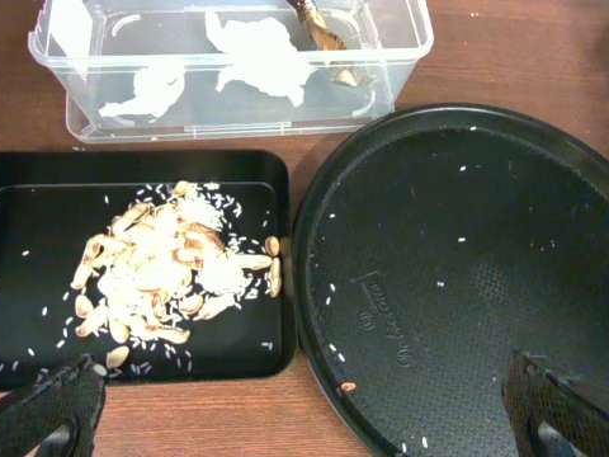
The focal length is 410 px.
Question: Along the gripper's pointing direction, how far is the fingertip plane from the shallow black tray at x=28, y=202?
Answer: 26 centimeters or so.

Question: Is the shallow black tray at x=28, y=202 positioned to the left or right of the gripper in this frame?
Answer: Should be left.

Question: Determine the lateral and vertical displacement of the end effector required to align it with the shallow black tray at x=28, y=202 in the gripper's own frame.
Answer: It's 24 centimeters left and 6 centimeters down.

